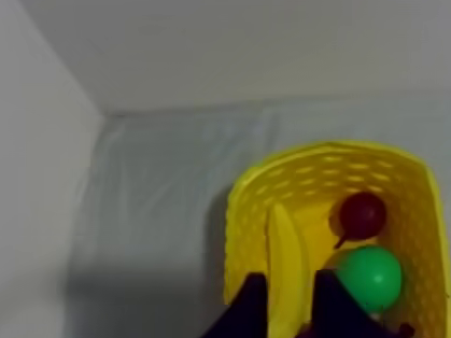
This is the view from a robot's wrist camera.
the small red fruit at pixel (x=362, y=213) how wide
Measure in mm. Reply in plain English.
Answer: The physical width of the small red fruit at pixel (x=362, y=213) comes out to 52 mm.
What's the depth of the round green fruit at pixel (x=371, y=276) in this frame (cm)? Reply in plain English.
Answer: Relative to the camera, the round green fruit at pixel (x=371, y=276) sits at a depth of 37 cm.
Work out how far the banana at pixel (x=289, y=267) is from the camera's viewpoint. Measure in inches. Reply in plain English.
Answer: The banana at pixel (x=289, y=267) has a depth from the camera of 17 in.
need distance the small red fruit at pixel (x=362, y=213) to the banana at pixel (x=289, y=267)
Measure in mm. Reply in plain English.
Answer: In the real scene, the small red fruit at pixel (x=362, y=213) and the banana at pixel (x=289, y=267) are separated by 94 mm, point to point.
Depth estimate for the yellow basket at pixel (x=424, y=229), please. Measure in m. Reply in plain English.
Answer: The estimated depth of the yellow basket at pixel (x=424, y=229) from the camera is 0.37 m.
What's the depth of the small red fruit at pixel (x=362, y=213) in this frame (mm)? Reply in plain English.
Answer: Measured from the camera, the small red fruit at pixel (x=362, y=213) is 415 mm away.
